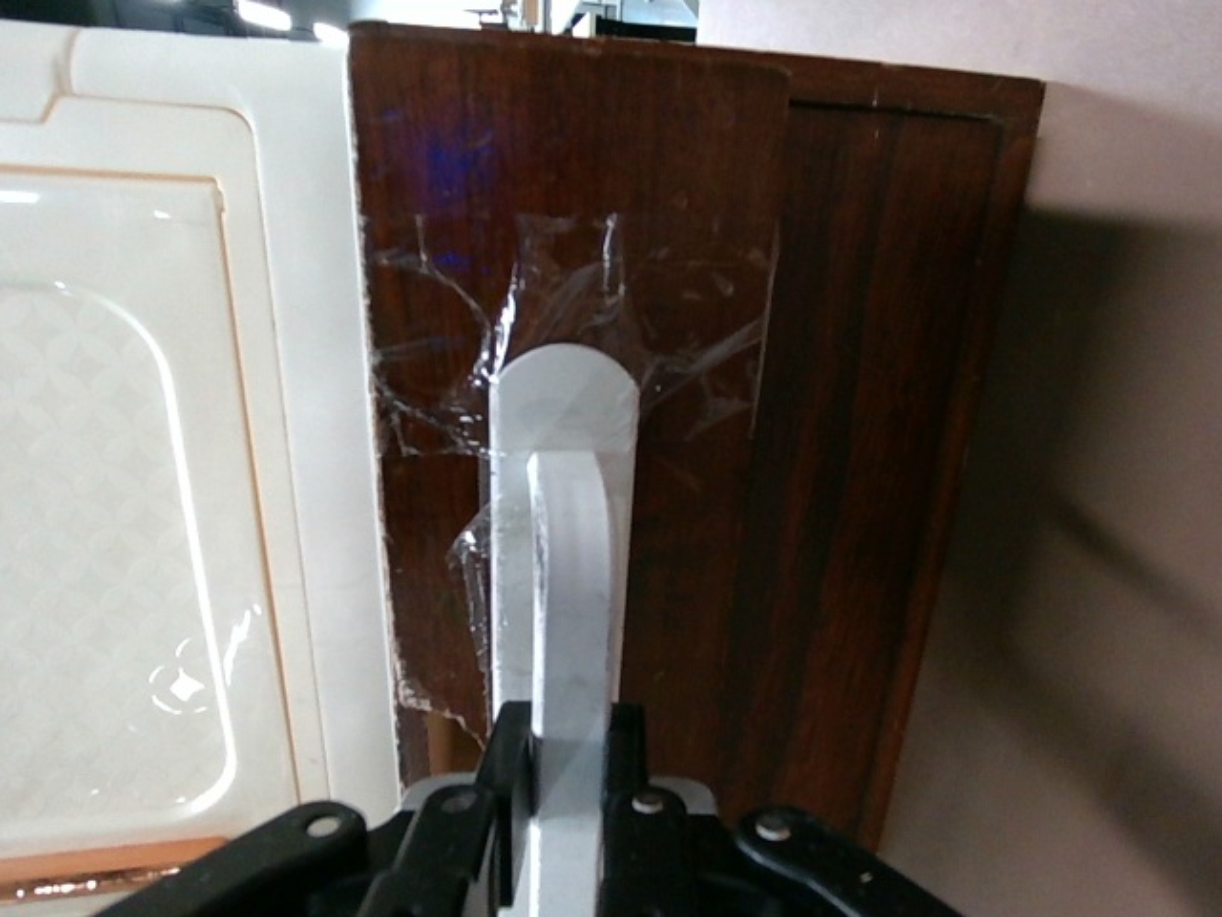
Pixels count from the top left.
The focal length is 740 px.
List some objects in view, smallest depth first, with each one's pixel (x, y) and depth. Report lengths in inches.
- white cabinet door: [193, 629]; 10.6 in
- dark brown wooden cabinet: [787, 553]; 11.1 in

